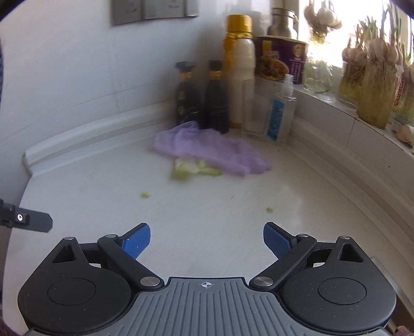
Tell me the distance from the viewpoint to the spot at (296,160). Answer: ~12.8 inches.
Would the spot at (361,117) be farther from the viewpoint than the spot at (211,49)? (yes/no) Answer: No.
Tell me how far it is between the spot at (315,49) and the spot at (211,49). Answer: ~8.9 inches.
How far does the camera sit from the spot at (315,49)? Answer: ~10.9 inches.
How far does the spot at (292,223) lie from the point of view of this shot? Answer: ~8.8 inches.
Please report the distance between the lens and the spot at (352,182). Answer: ~9.9 inches.
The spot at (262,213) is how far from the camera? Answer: ~9.3 inches.
